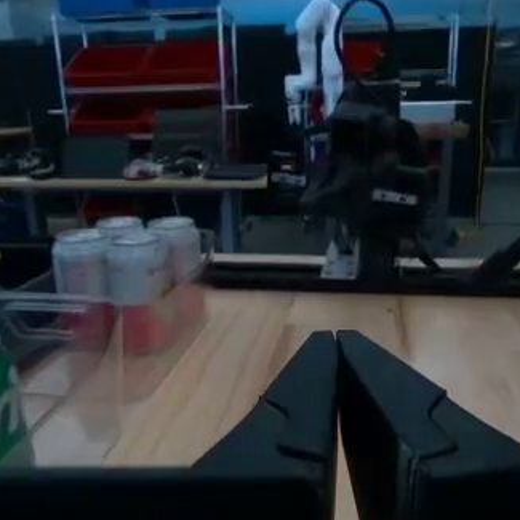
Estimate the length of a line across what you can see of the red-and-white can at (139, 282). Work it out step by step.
Physical size ≈ 12.6 cm
Edges: (134, 234), (147, 352)
Size in the image = √((147 - 134)² + (352 - 234)²) = 119 px
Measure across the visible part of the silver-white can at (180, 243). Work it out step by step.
Physical size ≈ 7.3 cm
Edges: (167, 218), (196, 273)
Size in the image = √((196 - 167)² + (273 - 218)²) = 62 px
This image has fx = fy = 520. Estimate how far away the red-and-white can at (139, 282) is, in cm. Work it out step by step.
Distance from the camera = focal length · physical size / size in the image = 520 · 12.6 / 119 = 55.1 cm
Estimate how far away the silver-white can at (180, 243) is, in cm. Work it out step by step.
Distance from the camera = focal length · physical size / size in the image = 520 · 7.3 / 62 = 61.2 cm
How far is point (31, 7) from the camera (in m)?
4.253
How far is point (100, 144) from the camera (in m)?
2.715
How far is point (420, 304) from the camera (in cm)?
68.5
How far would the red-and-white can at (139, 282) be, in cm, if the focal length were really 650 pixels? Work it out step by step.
Distance from the camera = focal length · physical size / size in the image = 650 · 12.6 / 119 = 68.8 cm
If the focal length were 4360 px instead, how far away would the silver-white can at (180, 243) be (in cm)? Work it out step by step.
Distance from the camera = focal length · physical size / size in the image = 4360 · 7.3 / 62 = 513.4 cm
